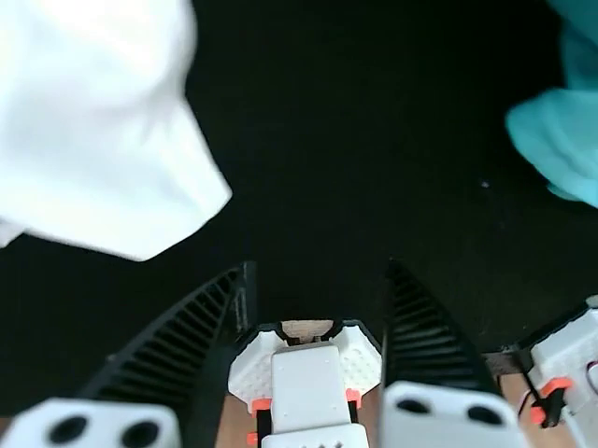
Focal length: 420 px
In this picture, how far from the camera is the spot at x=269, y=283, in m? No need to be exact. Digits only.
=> 0.25
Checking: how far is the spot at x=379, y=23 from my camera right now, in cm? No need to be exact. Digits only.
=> 17
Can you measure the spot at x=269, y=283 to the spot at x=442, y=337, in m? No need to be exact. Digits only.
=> 0.17
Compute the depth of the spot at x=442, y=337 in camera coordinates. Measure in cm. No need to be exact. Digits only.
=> 9
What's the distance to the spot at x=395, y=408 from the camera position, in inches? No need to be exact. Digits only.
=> 3
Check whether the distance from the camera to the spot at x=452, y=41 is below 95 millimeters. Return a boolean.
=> false
